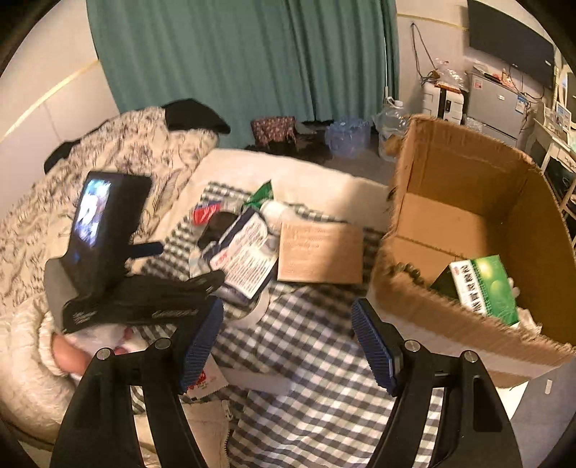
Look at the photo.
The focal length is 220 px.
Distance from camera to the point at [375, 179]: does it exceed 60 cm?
yes

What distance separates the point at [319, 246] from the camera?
27 cm

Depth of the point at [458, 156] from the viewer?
23 cm

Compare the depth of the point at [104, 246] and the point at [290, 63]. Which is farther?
the point at [290, 63]

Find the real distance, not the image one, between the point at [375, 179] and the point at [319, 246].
124 cm

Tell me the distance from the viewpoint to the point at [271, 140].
152 cm

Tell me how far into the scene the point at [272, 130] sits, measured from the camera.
163 cm

